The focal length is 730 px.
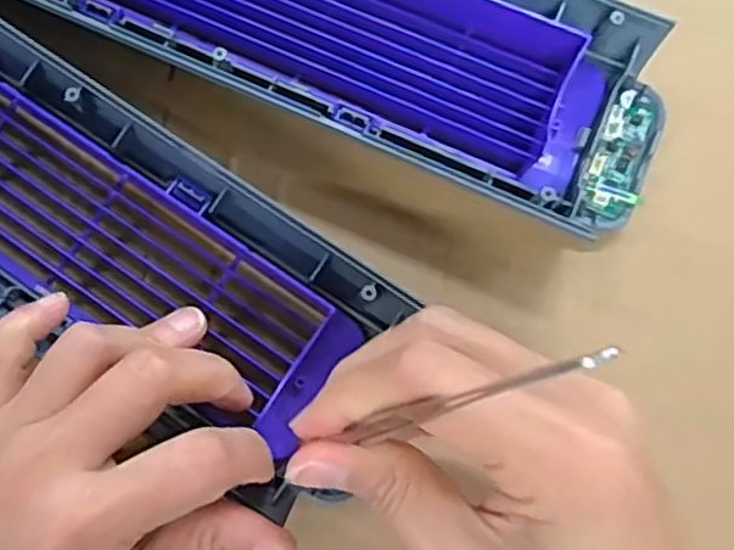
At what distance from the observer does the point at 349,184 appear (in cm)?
26.9

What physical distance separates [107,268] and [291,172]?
0.075m

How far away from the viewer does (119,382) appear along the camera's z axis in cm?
19.0

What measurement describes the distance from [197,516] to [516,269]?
0.455 ft

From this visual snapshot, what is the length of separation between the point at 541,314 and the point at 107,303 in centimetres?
15.3

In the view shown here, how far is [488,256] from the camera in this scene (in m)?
0.271

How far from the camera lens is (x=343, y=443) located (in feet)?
0.619

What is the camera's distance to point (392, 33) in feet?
0.932

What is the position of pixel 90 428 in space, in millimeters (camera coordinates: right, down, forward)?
(-74, 41, 185)

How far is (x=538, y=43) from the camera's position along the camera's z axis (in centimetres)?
27.7

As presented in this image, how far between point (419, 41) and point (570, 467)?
17.7 centimetres

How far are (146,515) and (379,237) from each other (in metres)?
0.132

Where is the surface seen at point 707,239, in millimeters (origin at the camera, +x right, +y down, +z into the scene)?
(117, -13, 294)

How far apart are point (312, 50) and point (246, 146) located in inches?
1.90

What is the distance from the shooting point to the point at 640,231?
11.36 inches

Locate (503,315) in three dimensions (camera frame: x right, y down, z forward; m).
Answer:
(0.044, 0.014, 0.270)

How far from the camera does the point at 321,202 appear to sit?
10.58 inches

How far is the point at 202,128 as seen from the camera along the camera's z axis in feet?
0.877
